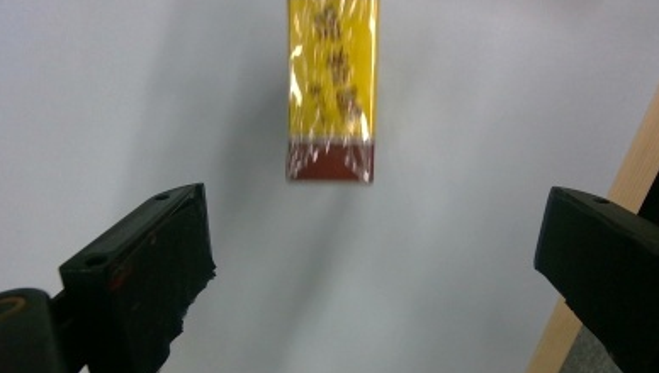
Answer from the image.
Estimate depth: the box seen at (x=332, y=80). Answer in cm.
9 centimetres.
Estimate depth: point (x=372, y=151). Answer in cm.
10 centimetres.
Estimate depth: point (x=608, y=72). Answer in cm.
20 centimetres.
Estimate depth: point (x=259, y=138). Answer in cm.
22 centimetres.
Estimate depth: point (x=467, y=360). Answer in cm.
23 centimetres.
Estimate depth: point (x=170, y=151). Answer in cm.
23 centimetres.
